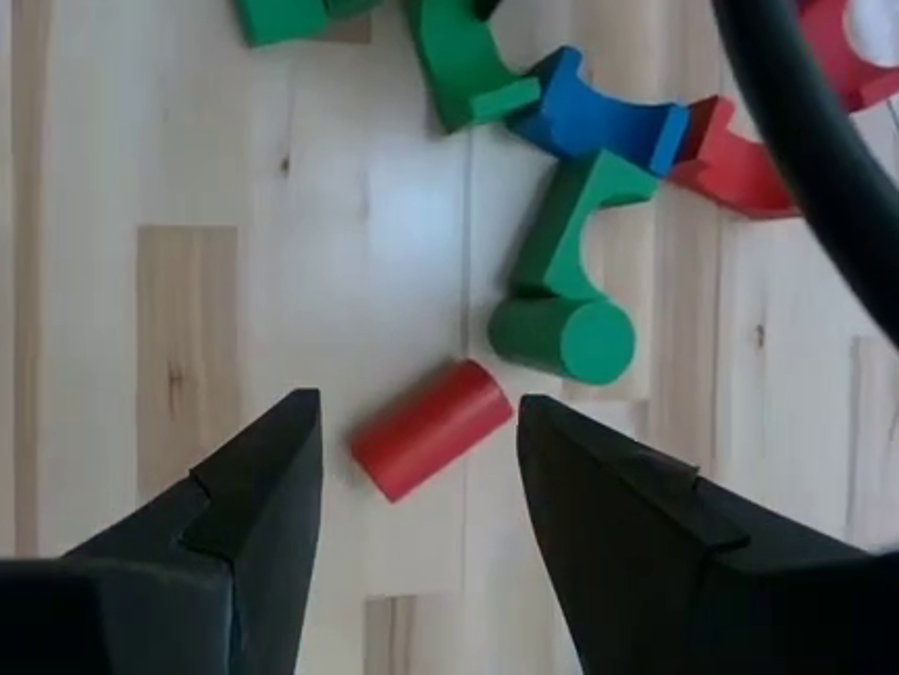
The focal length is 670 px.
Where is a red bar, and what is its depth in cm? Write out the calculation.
Location: (415, 442)
Edge pixels: (369, 474), (496, 383)
Apparent span = sqrt((496 - 369)^2 + (474 - 383)^2) = 156 px
Actual span ≈ 5.9 cm
Depth = focal length * actual span / apparent span = 670 * 5.9 / 156 = 25.3 cm
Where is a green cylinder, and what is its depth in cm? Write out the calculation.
Location: (567, 338)
Edge pixels: (562, 298), (562, 376)
Apparent span = 376 - 298 = 78 px
Actual span ≈ 2.7 cm
Depth = focal length * actual span / apparent span = 670 * 2.7 / 78 = 23.2 cm
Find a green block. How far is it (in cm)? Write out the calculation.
Location: (598, 182)
Edge pixels: (549, 294), (618, 156)
Apparent span = sqrt((618 - 549)^2 + (294 - 156)^2) = 154 px
Actual span ≈ 6.1 cm
Depth = focal length * actual span / apparent span = 670 * 6.1 / 154 = 26.5 cm
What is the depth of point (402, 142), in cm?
27.4
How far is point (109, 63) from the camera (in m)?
0.25
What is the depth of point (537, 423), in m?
0.09
